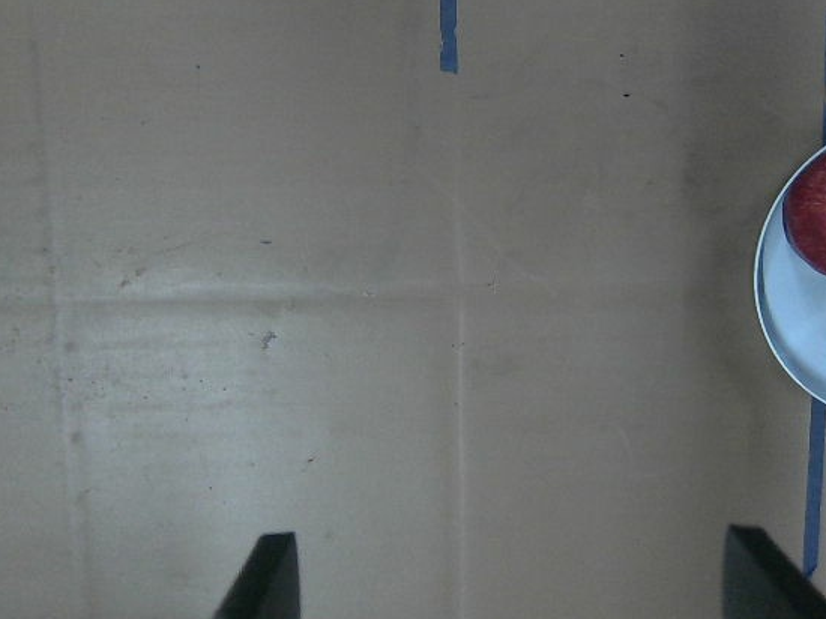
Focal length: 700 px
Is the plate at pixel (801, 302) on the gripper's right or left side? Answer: right
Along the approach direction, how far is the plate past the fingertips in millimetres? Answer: about 277 millimetres
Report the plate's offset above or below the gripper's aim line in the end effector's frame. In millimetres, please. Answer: up by 26 millimetres
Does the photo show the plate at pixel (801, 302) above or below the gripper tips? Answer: above
